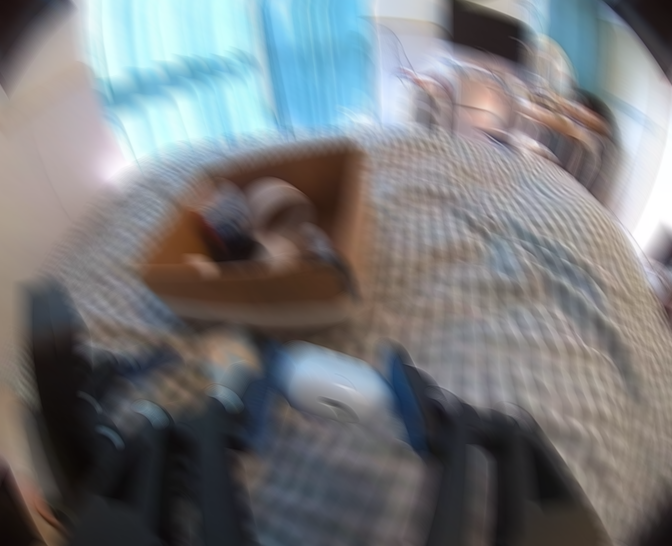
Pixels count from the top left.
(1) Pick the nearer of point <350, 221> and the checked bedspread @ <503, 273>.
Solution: point <350, 221>
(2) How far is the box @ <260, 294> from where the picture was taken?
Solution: 7.6 inches
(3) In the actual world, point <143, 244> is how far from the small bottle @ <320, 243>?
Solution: 11.1 inches
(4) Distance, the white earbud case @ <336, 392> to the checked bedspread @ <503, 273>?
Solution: 8.9 inches
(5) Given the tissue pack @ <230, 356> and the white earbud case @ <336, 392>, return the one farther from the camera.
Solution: the tissue pack
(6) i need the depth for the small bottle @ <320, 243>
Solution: 11.9 inches
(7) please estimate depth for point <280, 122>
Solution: 79.2 inches
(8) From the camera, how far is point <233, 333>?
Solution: 9.5 inches
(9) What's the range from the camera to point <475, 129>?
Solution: 56.3 inches
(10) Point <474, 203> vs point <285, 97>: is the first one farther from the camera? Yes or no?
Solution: no
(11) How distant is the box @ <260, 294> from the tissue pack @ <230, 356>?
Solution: 3.2 inches
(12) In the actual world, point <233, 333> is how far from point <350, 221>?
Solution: 6.2 inches
